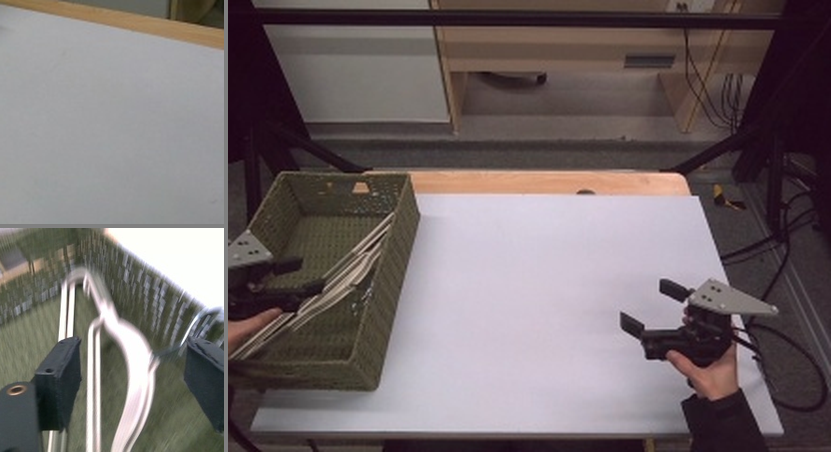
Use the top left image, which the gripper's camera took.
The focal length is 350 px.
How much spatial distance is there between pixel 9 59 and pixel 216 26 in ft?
5.142

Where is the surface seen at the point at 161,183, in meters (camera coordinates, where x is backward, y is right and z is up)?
(-0.288, 0.037, -0.055)

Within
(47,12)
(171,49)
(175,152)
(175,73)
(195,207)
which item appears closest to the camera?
(195,207)

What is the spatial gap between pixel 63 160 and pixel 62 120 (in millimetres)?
56

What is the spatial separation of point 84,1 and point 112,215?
1.592 metres

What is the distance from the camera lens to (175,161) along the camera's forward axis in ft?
1.007

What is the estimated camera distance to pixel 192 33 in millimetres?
509

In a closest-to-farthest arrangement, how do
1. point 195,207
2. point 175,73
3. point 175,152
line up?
1. point 195,207
2. point 175,152
3. point 175,73

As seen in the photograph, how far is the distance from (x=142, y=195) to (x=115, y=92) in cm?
13.8

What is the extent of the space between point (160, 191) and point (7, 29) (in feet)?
1.188

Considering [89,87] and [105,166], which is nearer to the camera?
[105,166]

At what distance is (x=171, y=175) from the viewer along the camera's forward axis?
0.968ft

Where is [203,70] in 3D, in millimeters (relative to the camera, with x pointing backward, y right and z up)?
(-417, 98, 47)

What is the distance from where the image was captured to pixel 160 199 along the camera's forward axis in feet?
0.904

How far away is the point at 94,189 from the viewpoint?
281mm

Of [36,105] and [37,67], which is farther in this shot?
[37,67]

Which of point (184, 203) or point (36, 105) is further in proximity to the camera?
point (36, 105)

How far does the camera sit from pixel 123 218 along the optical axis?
0.261 m

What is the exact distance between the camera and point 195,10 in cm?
179.9

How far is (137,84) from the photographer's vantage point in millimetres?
397

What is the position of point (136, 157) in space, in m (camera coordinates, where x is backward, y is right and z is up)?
(-0.311, 0.019, -0.038)

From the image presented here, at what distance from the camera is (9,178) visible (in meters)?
0.288

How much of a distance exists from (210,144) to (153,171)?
0.059 metres
